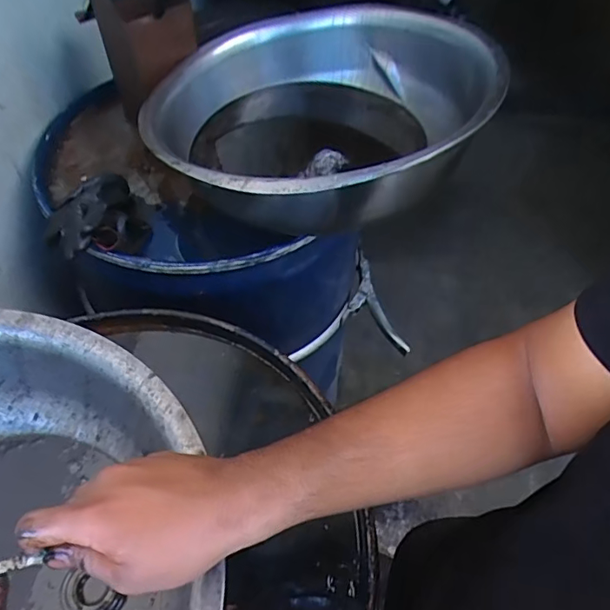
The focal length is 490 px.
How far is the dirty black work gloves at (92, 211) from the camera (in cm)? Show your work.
Opposite edges: (46, 229), (151, 229)
Physical span: about 15.4 cm
Span in pixels = 151 - 46 = 105 px
Depth = focal length * physical span / span in pixels = 490 * 15.4 / 105 = 71.9 cm
